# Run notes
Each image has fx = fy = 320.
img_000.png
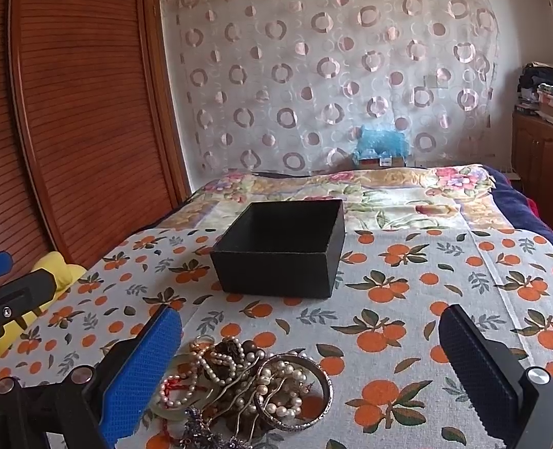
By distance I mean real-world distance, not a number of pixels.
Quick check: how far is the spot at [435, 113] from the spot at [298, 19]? 44.0 inches.
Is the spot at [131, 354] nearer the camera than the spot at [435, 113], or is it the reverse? The spot at [131, 354].
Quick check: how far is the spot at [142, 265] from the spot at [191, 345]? 8.6 inches.
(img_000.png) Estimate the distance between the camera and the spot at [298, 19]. 70.7 inches.
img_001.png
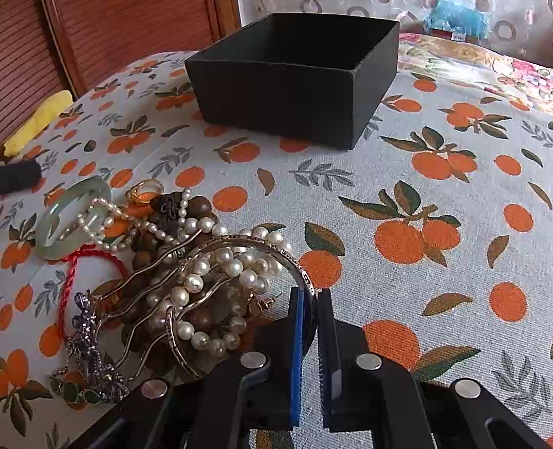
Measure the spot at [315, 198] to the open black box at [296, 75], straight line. 2.9 inches.
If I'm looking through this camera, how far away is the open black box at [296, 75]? 6.6 inches.
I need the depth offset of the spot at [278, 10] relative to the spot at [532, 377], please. 69.4 inches.
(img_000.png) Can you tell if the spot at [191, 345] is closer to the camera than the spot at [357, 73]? Yes.
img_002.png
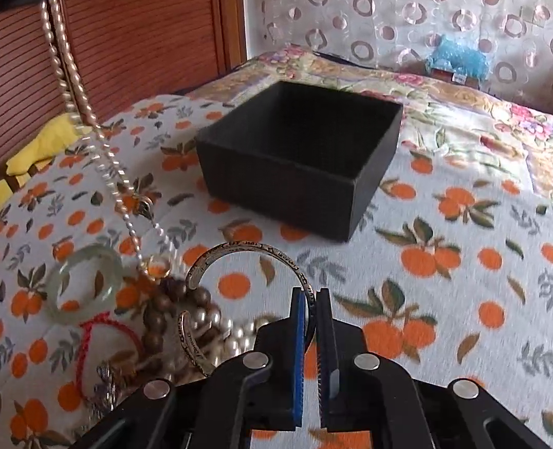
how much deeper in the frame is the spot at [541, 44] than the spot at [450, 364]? 37.7 inches.
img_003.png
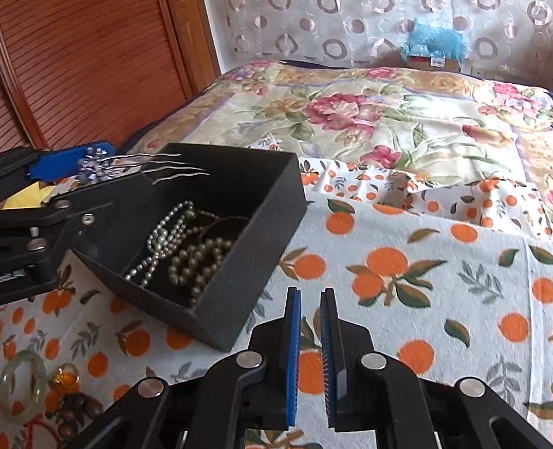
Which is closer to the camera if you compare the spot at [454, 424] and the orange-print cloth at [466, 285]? The spot at [454, 424].
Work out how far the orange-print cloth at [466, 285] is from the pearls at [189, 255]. 7.8 inches.
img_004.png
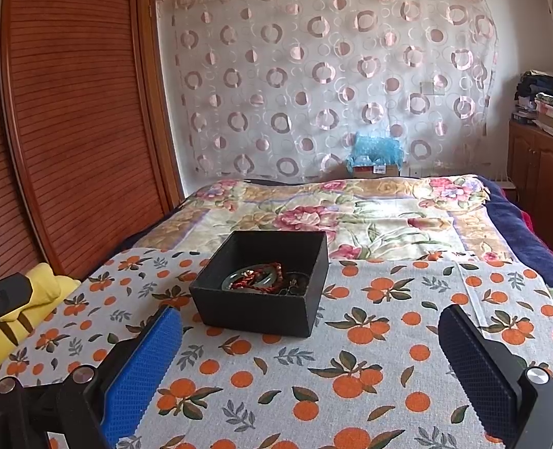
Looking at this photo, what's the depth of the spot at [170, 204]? 60.4 inches.
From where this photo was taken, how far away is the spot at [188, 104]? 87.1 inches.
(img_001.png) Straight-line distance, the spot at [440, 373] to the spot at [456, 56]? 48.5 inches.
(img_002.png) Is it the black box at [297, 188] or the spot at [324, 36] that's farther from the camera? The spot at [324, 36].
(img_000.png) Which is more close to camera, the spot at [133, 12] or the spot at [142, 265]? The spot at [142, 265].
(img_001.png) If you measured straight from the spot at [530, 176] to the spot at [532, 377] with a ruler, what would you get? 5.3 inches.
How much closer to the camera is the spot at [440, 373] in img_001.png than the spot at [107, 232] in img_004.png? 39.4 inches.
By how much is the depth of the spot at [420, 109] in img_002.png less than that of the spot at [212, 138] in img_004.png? 51.6 inches.
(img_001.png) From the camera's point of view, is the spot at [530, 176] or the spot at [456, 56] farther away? The spot at [456, 56].
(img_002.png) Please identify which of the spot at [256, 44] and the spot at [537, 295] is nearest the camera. The spot at [537, 295].
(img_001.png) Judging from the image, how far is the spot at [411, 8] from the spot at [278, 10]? 36.1 inches.
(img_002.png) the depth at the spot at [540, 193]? 24.9 inches.
